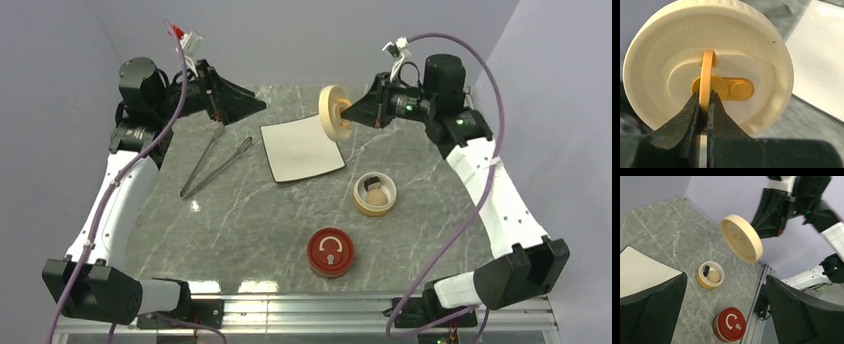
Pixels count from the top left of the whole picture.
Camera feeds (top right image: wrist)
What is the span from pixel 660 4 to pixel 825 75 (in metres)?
0.620

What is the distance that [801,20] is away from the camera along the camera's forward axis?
50.1cm

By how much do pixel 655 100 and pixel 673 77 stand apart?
0.026 meters

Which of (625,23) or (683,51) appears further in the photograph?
(625,23)

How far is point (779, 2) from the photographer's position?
0.564 meters

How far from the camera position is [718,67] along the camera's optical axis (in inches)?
5.49

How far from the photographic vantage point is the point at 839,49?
44.7 centimetres

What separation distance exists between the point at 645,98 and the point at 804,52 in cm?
40.1

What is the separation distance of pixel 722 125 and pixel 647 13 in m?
0.800

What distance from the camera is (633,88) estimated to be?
0.471ft

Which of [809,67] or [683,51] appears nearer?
[683,51]

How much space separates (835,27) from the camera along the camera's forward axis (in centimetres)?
46.2

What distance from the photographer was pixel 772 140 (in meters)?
0.035

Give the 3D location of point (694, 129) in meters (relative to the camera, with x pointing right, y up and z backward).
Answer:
(-0.015, -0.018, -0.086)

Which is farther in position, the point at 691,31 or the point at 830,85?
the point at 830,85

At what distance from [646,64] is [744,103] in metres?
0.072

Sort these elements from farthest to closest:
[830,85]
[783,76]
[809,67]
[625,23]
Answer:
[625,23] → [809,67] → [830,85] → [783,76]

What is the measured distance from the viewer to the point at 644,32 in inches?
4.91

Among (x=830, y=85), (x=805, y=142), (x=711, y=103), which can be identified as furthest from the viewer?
(x=830, y=85)

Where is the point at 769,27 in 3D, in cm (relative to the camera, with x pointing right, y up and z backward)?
(2.2, 3.3, -12.8)

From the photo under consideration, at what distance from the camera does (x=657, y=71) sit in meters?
0.145

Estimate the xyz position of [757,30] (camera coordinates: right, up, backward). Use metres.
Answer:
(0.015, 0.031, -0.128)

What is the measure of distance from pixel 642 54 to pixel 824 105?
37.6 cm
